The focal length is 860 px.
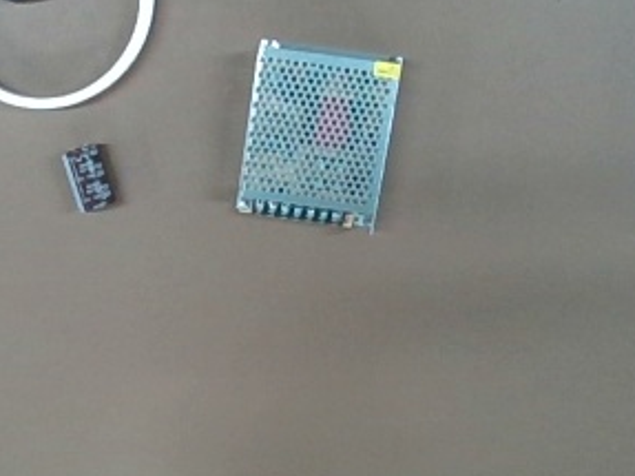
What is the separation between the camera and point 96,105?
632 millimetres

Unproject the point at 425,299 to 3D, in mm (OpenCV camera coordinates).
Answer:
(81, 48, 691)

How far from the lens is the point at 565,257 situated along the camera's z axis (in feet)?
2.285

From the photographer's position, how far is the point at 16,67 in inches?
24.41

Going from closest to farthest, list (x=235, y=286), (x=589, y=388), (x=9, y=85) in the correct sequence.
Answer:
(x=9, y=85), (x=235, y=286), (x=589, y=388)

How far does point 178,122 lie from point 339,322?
0.200m

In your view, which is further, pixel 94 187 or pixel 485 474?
pixel 485 474

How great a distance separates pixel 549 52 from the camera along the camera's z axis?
2.175ft

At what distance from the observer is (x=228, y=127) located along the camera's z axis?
64.7cm

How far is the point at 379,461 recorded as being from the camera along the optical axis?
0.714 m

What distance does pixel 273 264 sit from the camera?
0.672 metres

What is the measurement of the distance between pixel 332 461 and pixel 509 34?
0.359m

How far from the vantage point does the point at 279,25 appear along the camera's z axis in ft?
2.088

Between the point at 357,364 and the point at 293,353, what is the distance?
51 millimetres

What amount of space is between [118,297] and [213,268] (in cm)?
7.9

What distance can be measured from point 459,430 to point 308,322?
0.151 meters

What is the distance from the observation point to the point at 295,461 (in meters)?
0.706

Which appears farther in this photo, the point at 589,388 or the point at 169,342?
the point at 589,388

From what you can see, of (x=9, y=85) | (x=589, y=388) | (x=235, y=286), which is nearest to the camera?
(x=9, y=85)

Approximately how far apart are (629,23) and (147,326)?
42.7 cm

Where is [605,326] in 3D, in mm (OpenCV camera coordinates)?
(219, 68, 711)

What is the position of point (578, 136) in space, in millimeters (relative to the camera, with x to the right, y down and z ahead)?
(192, -77, 678)
